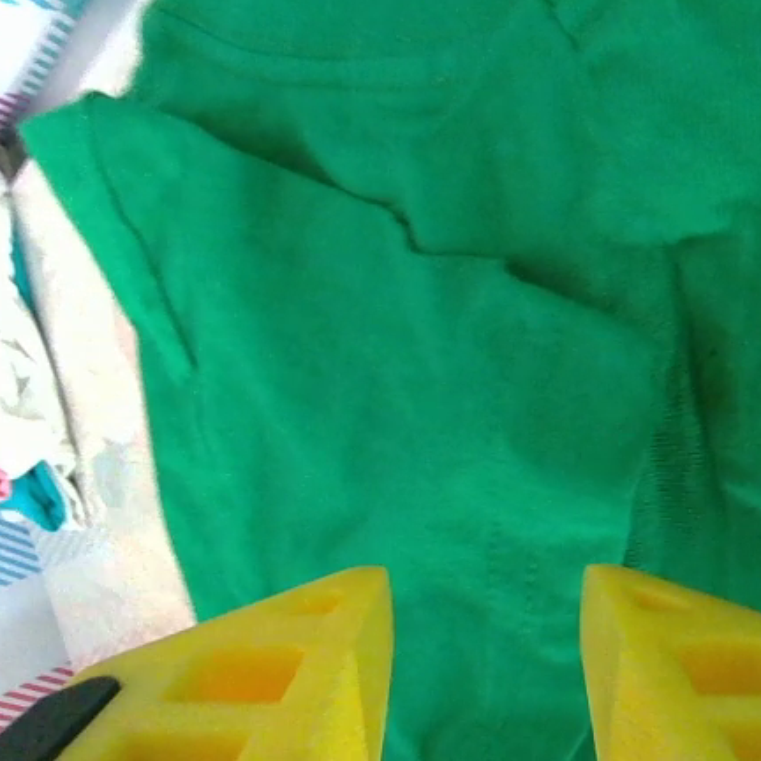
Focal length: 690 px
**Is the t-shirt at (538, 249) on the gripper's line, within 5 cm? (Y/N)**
Y.

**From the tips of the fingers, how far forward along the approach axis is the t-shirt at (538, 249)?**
1.8 in.

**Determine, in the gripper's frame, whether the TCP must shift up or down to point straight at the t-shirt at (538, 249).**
Up.

